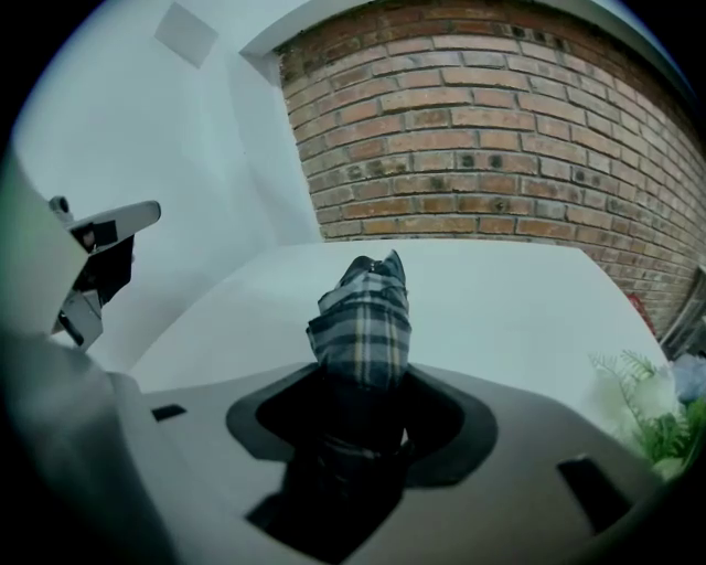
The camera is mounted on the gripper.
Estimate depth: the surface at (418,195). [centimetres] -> approx. 44.7 centimetres
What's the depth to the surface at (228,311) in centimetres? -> approx. 25.0 centimetres
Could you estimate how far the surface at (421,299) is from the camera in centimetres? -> approx. 18.7 centimetres
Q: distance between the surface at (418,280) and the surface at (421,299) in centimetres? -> approx. 3.8 centimetres
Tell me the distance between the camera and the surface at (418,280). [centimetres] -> approx. 21.8 centimetres
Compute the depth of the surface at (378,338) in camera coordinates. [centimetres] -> approx. 8.2 centimetres
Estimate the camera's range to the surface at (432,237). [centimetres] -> approx. 50.4 centimetres
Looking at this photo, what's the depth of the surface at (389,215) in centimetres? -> approx. 51.5 centimetres
